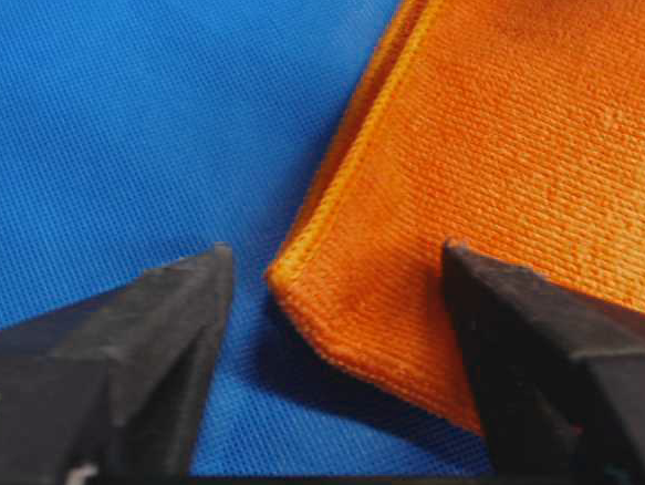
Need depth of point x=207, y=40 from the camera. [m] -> 0.193 m
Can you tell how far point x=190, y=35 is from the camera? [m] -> 0.193 m
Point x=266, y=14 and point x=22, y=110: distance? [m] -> 0.071 m
